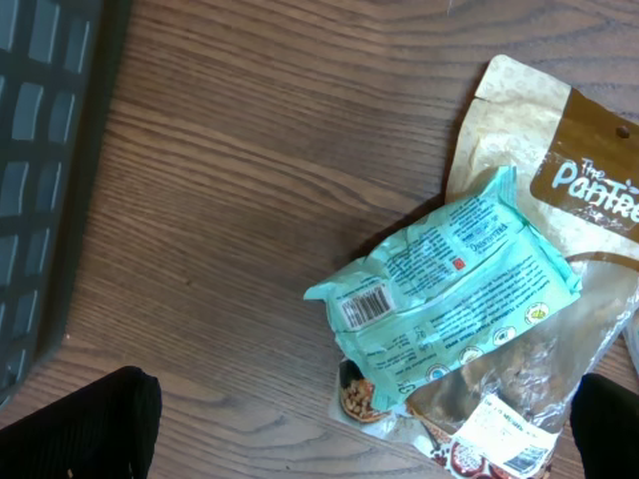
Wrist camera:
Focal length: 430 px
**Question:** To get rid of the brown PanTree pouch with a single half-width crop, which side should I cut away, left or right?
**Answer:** right

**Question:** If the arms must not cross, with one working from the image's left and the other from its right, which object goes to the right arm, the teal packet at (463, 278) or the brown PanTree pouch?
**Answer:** the brown PanTree pouch

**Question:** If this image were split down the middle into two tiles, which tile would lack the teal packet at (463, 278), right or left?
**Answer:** left

